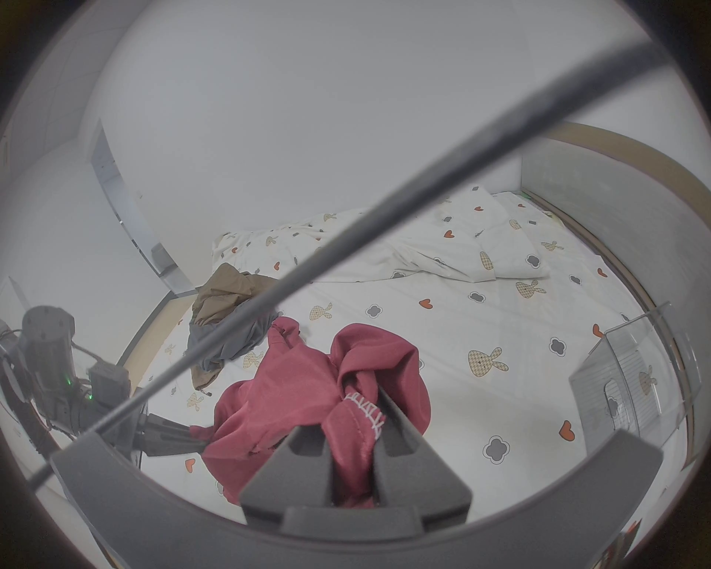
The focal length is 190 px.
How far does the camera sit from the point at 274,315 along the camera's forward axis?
2.018ft

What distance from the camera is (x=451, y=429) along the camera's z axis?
266mm

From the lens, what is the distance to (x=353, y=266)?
0.660 m

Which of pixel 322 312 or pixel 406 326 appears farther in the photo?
pixel 322 312

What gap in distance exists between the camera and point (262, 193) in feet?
3.414

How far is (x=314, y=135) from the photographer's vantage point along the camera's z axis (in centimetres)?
81.5

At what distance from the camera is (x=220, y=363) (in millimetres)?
515

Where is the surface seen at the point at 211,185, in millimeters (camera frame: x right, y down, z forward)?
(-965, -664, 1016)

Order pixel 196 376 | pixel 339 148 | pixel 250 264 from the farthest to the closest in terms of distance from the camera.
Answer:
pixel 250 264 → pixel 339 148 → pixel 196 376

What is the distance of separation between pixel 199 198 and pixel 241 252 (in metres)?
0.655

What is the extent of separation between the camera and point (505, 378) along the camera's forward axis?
29.4 cm

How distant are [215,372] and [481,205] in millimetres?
1159

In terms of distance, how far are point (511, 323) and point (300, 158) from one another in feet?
3.745

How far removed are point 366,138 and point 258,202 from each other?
75.1 cm

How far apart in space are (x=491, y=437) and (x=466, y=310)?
0.948 feet

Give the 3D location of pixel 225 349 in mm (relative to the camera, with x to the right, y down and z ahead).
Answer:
(-392, 197, 497)

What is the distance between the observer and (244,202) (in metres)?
1.088

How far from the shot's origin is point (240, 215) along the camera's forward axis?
1.153m

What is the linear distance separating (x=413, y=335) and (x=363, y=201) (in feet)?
2.732

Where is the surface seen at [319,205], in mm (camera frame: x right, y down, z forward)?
(-208, -461, 1067)

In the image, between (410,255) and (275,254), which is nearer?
(410,255)

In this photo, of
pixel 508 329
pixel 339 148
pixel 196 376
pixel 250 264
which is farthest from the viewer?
pixel 250 264

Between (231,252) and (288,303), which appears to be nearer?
(288,303)
